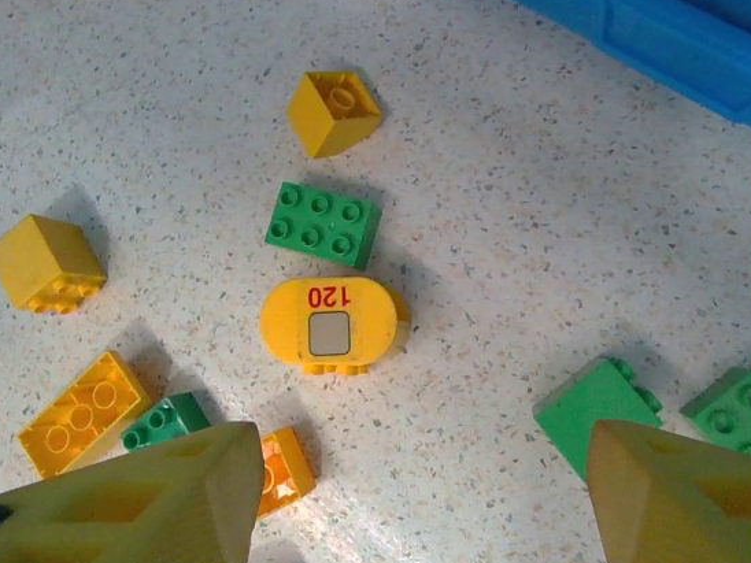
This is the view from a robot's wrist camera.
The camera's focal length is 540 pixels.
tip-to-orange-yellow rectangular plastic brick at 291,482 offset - 2.3 inches to the left, then 5.0 inches down, then 3.9 inches forward
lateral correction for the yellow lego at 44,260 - 7.4 inches to the left
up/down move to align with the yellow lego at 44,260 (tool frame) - 2.0 inches down
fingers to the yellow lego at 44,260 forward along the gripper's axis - 6.6 inches
